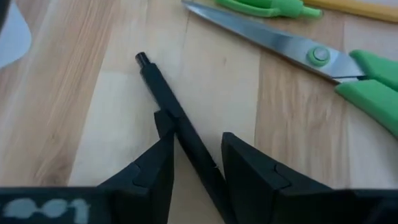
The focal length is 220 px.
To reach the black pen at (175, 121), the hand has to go left.
